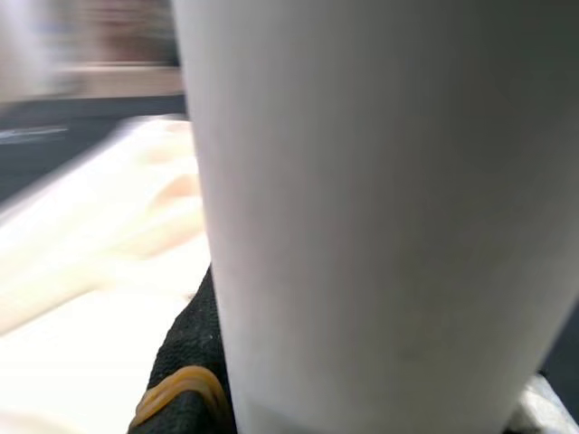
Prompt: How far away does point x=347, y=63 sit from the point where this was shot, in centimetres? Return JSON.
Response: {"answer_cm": 4.1}

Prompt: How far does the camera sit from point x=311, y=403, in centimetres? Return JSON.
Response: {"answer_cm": 6.4}

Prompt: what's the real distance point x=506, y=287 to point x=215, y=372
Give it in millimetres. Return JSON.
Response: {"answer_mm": 50}

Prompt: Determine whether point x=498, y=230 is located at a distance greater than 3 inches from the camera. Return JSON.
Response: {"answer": false}

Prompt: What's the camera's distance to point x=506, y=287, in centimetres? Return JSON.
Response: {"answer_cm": 5.1}

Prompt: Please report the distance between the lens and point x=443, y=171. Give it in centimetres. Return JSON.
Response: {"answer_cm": 4.4}

